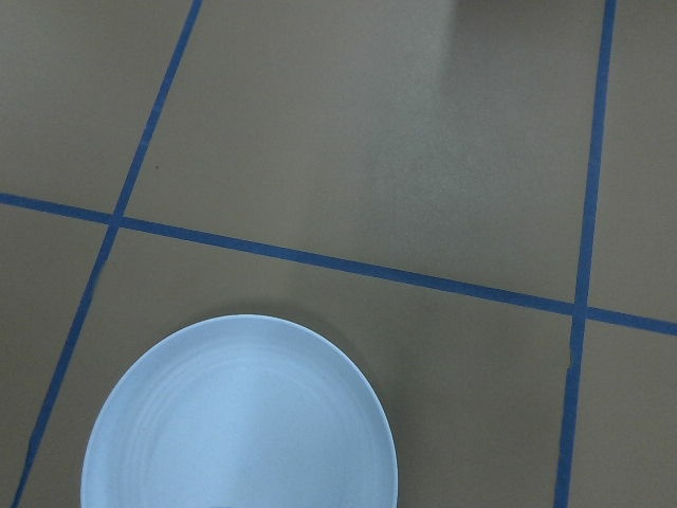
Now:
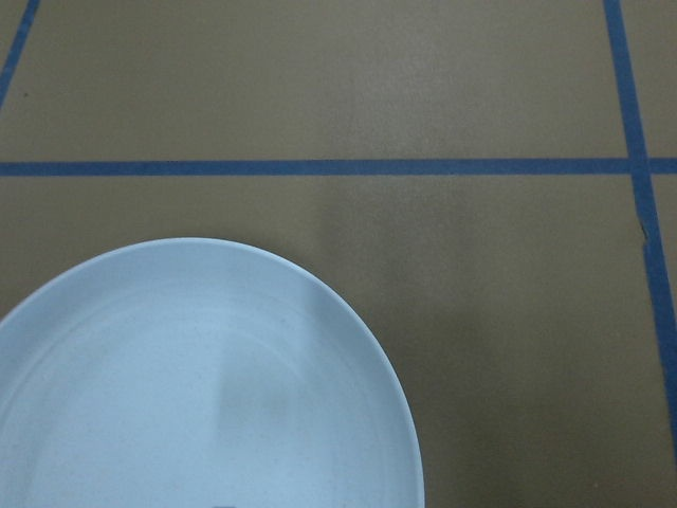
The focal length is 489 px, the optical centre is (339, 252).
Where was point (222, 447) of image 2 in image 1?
[275, 451]
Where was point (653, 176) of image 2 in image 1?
[587, 320]
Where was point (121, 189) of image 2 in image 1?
[222, 258]
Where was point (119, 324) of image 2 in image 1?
[216, 360]
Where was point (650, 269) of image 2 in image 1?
[568, 385]
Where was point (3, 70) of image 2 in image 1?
[140, 142]
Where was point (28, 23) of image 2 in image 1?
[159, 105]
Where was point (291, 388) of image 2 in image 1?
[323, 423]
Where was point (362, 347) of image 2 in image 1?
[372, 409]
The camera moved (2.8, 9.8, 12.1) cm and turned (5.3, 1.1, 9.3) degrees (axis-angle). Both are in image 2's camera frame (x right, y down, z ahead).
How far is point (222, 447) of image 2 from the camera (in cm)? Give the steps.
Same point in image 1: (275, 451)
Lens distortion: small
Without the rotation = (275, 451) rotated by (-5.3, -1.1, -9.3) degrees = (301, 515)
Disparity in x = 301 - 222 = 79 px
Pixels from centre = 301 - 339 = -38 px
Depth = (focal length · move right - pixels from centre · move ahead) / disparity = (489 · 2.8 - (-38) · 12.1) / 79 = (1369.2 - (-459.8)) / 79 = 1829 / 79 = 23.2 cm
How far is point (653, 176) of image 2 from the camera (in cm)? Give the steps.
Same point in image 1: (587, 320)
Lens distortion: small
Without the rotation = (587, 320) rotated by (-5.3, -1.1, -9.3) degrees = (590, 325)
Disparity in y = 325 - 176 = 149 px
Pixels from centre = 325 - 252 = 73 px
Depth = (focal length · move down - pixels from centre · move ahead) / disparity = (489 · 9.8 - 73 · 12.1) / 149 = (4792.2 - 883.3) / 149 = 3908.9 / 149 = 26.2 cm
